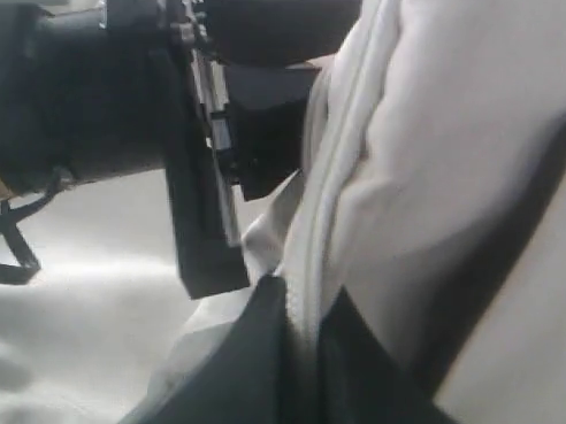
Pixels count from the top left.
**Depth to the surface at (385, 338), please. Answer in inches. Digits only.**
5.8

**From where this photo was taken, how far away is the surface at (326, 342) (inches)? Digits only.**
3.6

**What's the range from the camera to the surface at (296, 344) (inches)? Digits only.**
3.8

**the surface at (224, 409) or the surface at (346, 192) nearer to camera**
surface at (224, 409)

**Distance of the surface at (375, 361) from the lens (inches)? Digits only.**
3.4

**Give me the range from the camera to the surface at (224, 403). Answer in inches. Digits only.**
2.9

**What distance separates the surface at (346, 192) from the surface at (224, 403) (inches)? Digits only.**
1.8

